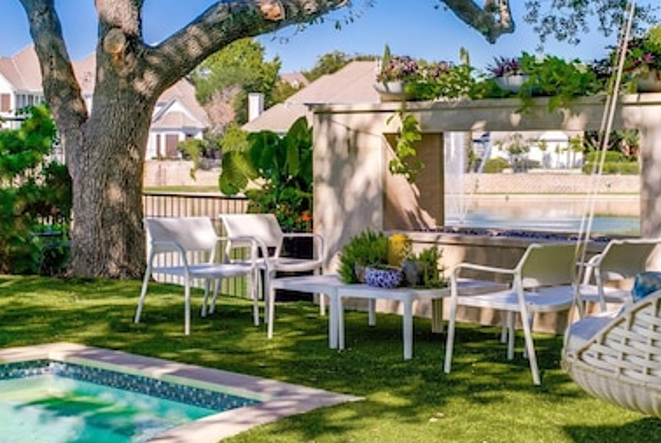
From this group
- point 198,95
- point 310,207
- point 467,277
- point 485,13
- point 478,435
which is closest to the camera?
point 478,435

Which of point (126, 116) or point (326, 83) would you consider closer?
point (126, 116)

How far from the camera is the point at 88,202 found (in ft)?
40.8

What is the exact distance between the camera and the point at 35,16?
43.3 feet

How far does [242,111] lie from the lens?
71175 millimetres

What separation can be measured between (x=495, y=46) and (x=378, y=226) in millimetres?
6552

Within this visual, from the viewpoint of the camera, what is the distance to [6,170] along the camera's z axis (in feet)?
42.8

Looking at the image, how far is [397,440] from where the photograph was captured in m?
5.13

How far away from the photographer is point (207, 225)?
920 centimetres

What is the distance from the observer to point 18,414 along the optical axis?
6672mm

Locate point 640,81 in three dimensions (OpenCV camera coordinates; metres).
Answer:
(2.24, -1.01, 7.90)

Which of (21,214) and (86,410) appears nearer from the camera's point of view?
(86,410)

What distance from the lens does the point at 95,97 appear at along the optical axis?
484 inches

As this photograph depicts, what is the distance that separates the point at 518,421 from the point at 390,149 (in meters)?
4.49

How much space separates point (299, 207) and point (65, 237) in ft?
11.8

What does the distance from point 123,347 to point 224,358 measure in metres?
0.90

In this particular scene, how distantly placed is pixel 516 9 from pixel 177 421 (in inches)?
407

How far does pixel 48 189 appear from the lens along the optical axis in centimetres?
1330

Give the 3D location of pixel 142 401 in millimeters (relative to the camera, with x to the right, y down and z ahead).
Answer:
(-1114, 1070, 6737)

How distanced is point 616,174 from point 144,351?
5526 millimetres

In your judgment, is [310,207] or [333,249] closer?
[333,249]

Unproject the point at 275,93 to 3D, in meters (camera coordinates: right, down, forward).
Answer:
(-3.54, -8.24, 71.95)

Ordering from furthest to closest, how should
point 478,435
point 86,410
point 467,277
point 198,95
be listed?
point 198,95 → point 467,277 → point 86,410 → point 478,435
